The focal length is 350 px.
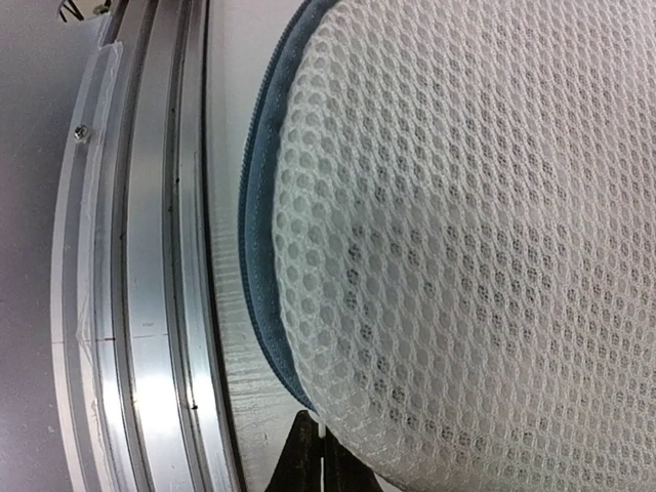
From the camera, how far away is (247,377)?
0.511 feet

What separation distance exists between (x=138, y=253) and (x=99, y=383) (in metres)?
0.07

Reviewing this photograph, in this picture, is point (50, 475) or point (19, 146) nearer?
point (50, 475)

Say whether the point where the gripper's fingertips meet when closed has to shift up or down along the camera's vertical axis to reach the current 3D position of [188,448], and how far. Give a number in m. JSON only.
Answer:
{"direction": "down", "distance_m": 0.040}

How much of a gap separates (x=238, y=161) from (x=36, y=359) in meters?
0.16

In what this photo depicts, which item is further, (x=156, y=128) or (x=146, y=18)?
(x=146, y=18)

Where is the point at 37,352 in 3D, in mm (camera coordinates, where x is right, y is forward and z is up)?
(-148, 137, -55)

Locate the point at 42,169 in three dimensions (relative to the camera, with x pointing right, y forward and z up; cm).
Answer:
(-17.1, 16.6, 4.7)

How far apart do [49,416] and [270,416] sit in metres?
0.12

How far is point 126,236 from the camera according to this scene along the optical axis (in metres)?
0.16

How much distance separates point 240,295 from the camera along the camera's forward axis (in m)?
0.17

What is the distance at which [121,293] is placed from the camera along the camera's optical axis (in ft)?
0.50

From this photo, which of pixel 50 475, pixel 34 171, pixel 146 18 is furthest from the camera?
pixel 146 18

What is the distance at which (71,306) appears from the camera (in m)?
0.15

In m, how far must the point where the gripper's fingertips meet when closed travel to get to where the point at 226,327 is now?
0.08

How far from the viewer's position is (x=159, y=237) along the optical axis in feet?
0.54

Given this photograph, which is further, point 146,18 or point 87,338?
point 146,18

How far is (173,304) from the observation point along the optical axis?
15.5cm

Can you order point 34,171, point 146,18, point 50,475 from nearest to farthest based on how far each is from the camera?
1. point 50,475
2. point 34,171
3. point 146,18

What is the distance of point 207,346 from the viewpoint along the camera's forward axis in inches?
5.97

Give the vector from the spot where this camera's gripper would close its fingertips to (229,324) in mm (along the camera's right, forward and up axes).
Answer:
(-44, 68, 14)

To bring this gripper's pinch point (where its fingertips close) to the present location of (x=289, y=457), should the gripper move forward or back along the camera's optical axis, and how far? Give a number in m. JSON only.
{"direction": "back", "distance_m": 0.026}

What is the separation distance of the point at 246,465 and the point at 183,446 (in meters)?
0.03

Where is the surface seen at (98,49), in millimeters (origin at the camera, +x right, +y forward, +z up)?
(-165, 198, 147)

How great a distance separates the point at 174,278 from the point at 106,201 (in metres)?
0.06

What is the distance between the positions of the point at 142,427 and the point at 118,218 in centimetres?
10.5

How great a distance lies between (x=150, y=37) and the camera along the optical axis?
0.20 meters
